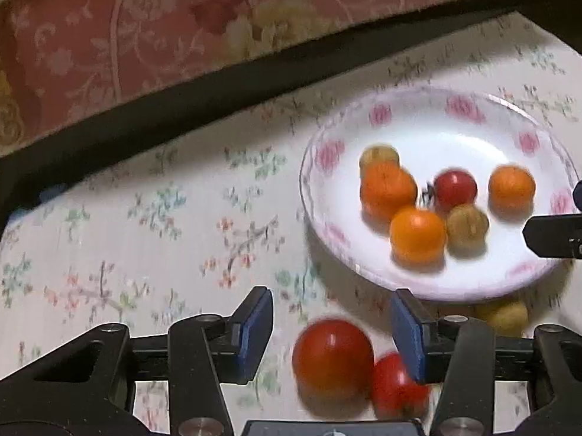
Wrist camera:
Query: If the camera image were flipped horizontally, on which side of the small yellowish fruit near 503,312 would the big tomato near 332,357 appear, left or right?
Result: Right
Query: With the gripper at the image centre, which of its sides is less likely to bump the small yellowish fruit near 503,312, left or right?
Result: Left
